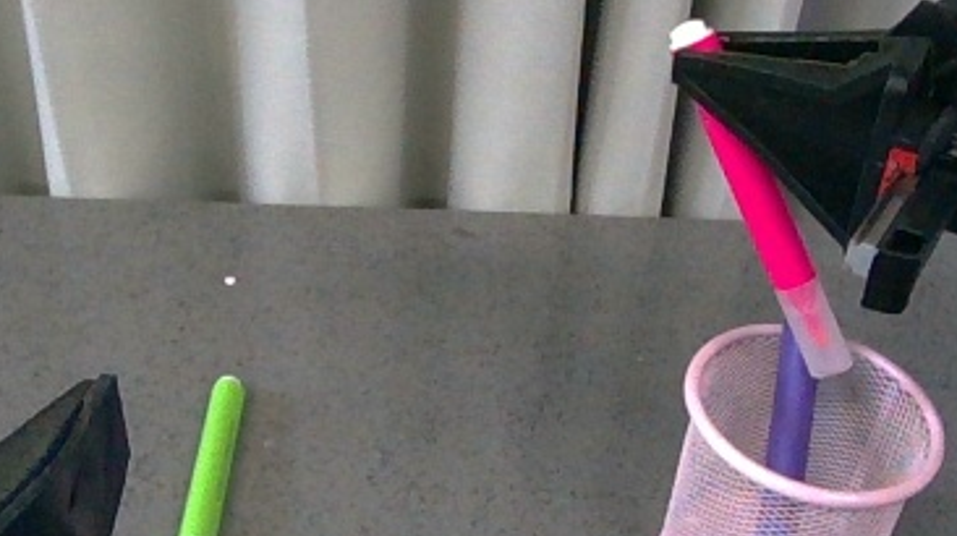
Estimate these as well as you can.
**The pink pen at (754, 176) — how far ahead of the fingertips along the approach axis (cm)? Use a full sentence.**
The approach depth from the fingertips to the pink pen at (754, 176) is about 19.8cm.

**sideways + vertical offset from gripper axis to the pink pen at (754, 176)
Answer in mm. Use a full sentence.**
It's 85mm to the right and 80mm down in the gripper's frame.

